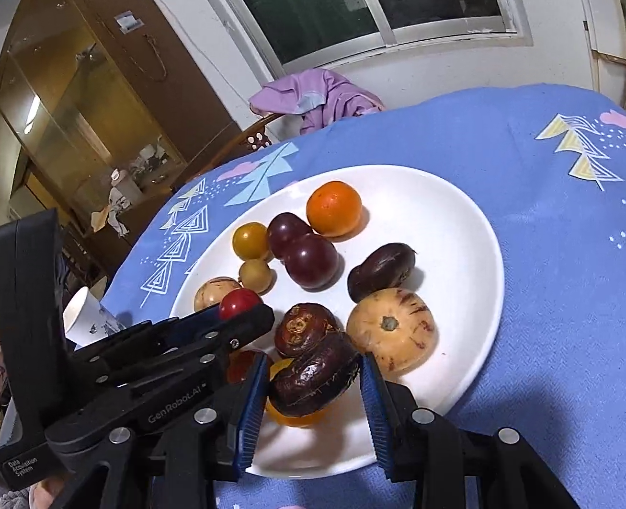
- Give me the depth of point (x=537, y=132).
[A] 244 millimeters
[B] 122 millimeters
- A
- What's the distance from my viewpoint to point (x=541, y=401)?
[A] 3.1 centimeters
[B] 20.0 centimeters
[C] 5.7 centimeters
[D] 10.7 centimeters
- D
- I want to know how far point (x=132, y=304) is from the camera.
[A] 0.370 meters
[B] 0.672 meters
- A
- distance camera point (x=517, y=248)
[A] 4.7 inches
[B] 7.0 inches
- B
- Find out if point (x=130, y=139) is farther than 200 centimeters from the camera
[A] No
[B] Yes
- A
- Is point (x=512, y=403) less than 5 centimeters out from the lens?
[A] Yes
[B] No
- B
